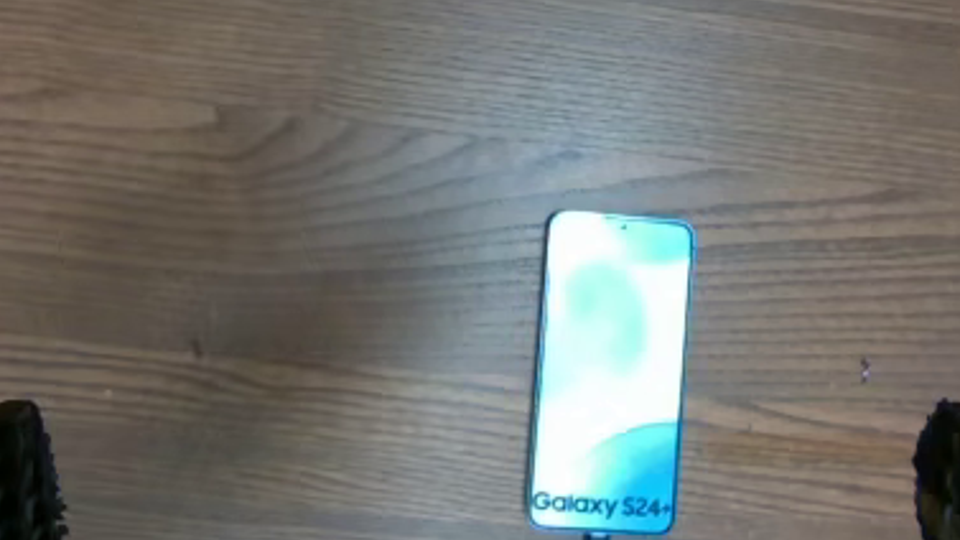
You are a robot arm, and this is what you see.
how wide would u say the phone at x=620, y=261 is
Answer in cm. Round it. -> 7
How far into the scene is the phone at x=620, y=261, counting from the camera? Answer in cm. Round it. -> 42
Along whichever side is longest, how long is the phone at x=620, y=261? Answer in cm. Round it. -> 16
